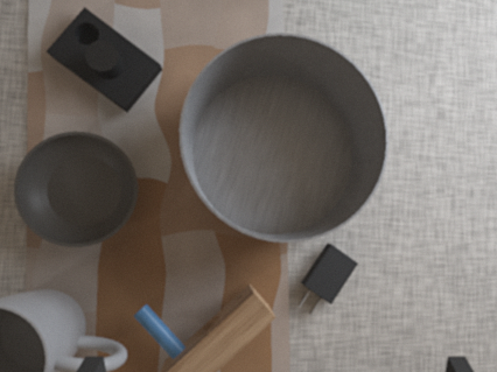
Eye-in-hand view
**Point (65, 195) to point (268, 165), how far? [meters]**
0.170

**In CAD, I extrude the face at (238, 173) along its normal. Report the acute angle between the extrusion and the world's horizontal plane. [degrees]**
90

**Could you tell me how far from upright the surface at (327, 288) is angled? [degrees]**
90

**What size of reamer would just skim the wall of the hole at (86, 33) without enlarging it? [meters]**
0.019

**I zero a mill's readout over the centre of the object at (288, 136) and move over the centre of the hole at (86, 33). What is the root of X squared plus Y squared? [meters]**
0.184

